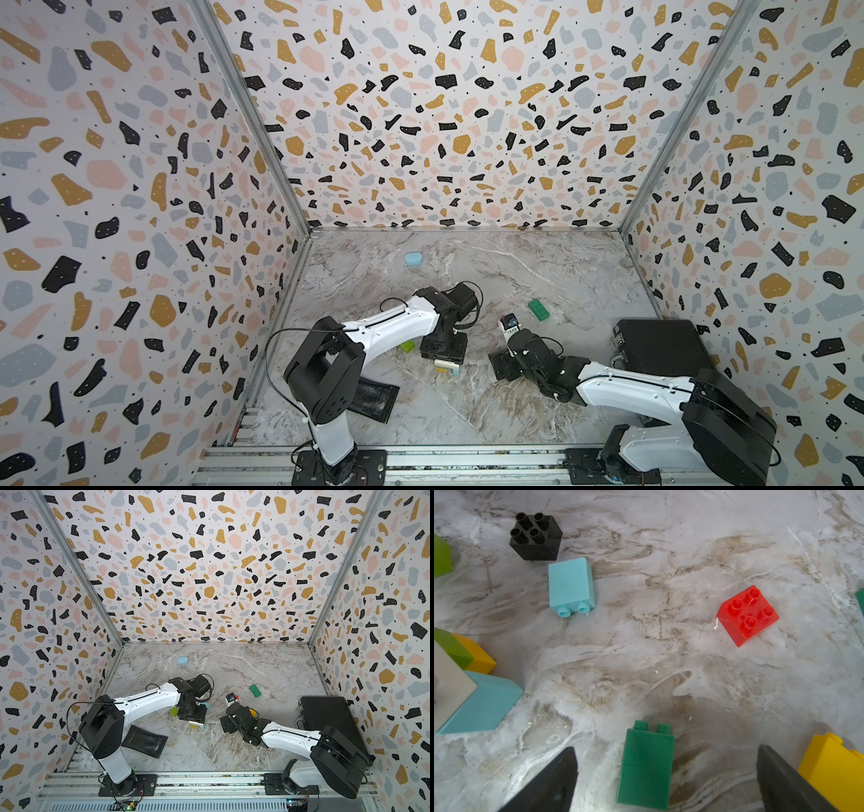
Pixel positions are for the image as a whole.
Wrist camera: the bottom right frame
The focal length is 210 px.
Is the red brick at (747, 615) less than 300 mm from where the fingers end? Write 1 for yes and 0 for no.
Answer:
1
